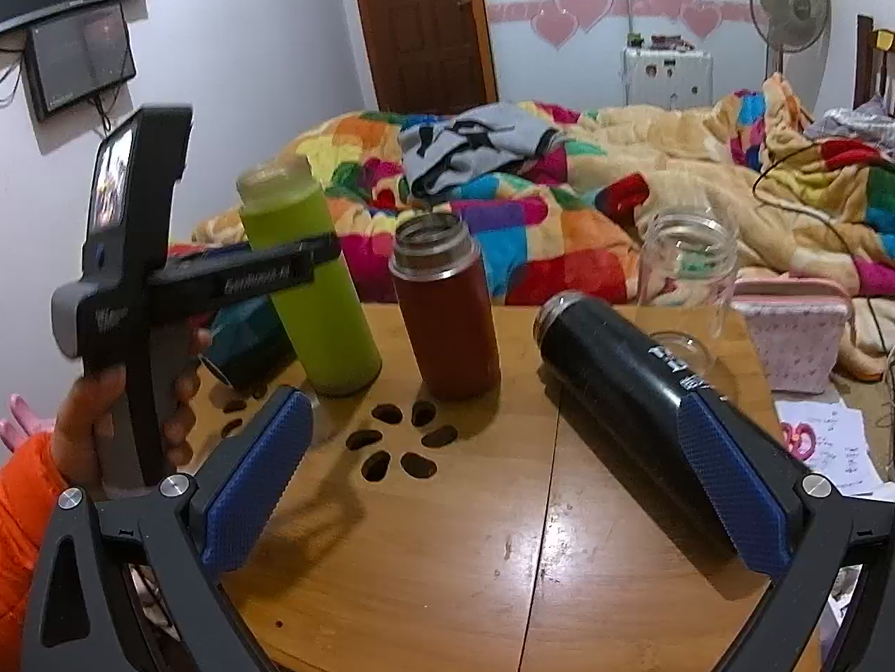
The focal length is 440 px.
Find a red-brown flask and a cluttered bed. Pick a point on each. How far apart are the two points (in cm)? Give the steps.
Red-brown flask: at (447, 319), depth ~ 27.0 cm
Cluttered bed: at (643, 184), depth ~ 63.3 cm
Gap in the image plane ~ 30.8 cm
Depth gap = 63.3 - 27.0 = 36.3 cm
Straight-line distance = sqrt(gap in the image plane**2 + depth gap**2) = sqrt(30.8**2 + 36.3**2) = 47.6 cm
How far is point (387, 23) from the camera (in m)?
2.543
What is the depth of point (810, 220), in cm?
57.9
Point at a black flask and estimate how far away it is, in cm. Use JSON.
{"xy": [643, 409], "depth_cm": 22.1}
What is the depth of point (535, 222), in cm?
60.6
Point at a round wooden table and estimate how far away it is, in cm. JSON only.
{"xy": [431, 565], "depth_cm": 20.1}
